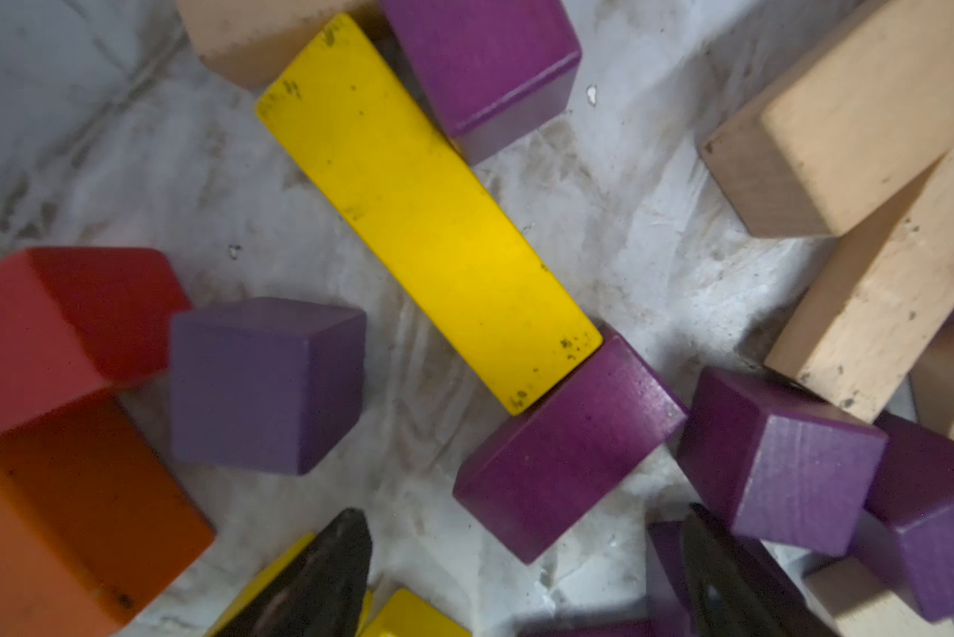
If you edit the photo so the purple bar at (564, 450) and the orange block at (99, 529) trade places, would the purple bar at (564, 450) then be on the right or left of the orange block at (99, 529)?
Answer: left
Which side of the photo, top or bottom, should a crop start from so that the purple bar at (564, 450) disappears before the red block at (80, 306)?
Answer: bottom
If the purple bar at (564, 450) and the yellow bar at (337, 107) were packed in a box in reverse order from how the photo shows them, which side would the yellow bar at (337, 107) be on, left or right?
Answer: right
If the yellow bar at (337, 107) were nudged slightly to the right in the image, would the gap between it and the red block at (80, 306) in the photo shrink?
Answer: no
